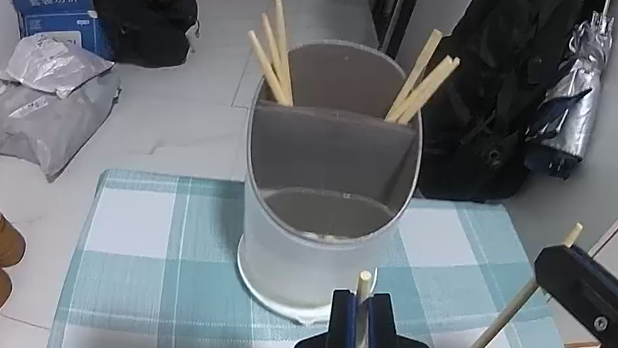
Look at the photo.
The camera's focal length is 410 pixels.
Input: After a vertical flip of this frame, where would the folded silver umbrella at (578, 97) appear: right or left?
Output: Right
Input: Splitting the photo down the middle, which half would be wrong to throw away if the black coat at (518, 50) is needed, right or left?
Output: Right
